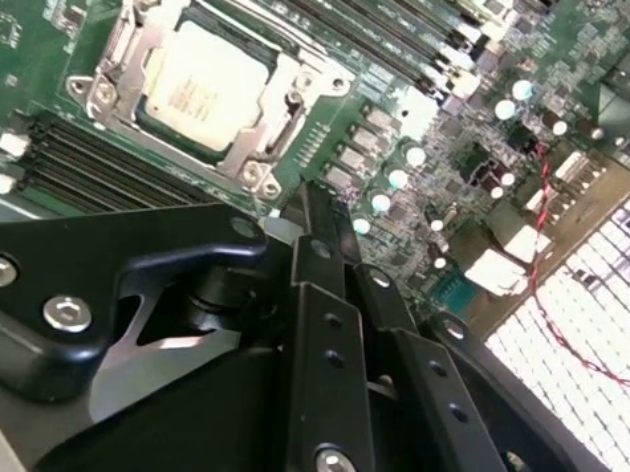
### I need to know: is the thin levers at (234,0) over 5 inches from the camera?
Yes

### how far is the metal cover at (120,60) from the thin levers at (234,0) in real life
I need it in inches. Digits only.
2.0

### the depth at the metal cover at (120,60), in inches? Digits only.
8.1

